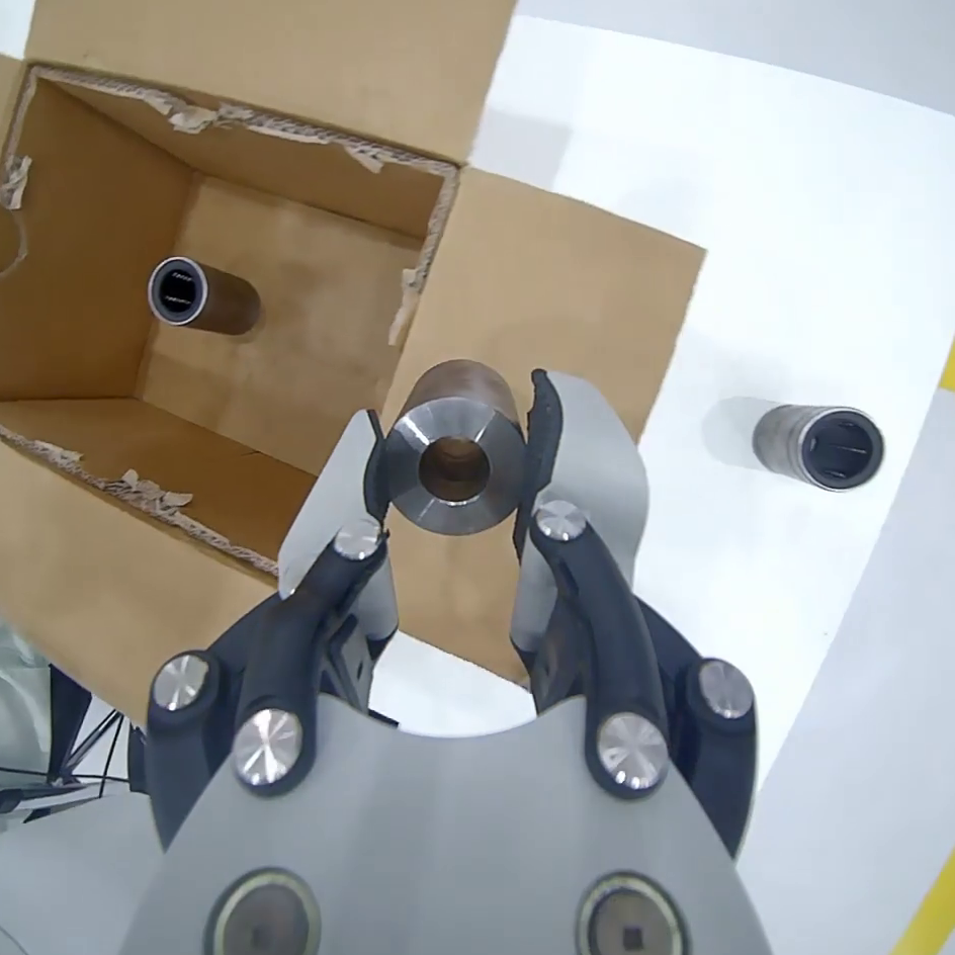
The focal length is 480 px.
(1) If I'm looking through this camera, how far away is the boxed cylinder located at x=198, y=294?
(a) 102.2 cm
(b) 59.8 cm
(c) 35.0 cm
(d) 174.5 cm
Solution: (c) 35.0 cm
(2) how wide would u say the boxed cylinder located at x=198, y=294 is
(a) 4.8 cm
(b) 1.5 cm
(c) 2.7 cm
Solution: (a) 4.8 cm
(3) depth from camera for the bare desk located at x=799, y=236
(a) 22.3 cm
(b) 34.0 cm
(c) 79.3 cm
(d) 51.9 cm
Solution: (b) 34.0 cm
(4) Which is further into the scene, the held cylinder located at x=453, y=455 or the box?
(a) the held cylinder
(b) the box
Solution: (b) the box
